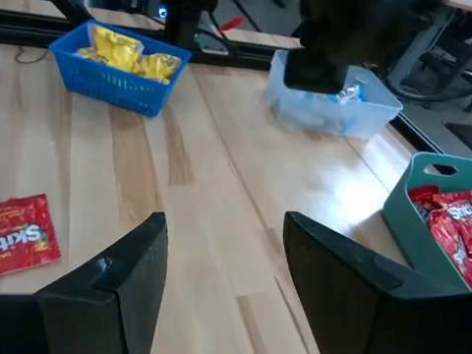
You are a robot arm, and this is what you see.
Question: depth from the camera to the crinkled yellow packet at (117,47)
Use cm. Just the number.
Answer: 39.2

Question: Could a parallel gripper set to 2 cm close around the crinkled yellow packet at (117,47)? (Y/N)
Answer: N

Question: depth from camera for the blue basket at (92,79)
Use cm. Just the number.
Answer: 38.9

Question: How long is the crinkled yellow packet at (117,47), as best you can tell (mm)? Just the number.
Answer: 60

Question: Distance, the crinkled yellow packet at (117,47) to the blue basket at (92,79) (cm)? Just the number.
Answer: 4.9

